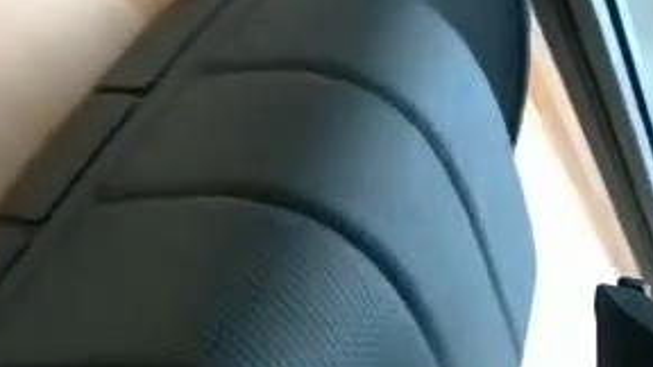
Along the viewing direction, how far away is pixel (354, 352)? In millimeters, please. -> 87 millimeters
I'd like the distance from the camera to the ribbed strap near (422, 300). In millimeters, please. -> 99 millimeters
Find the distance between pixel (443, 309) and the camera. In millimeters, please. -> 102 millimeters
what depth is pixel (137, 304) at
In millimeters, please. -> 83 millimeters
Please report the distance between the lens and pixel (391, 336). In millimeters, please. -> 92 millimeters
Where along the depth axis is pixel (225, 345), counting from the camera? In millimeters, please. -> 77 millimeters
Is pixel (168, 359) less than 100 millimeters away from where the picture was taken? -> yes
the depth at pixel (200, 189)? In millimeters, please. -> 94 millimeters
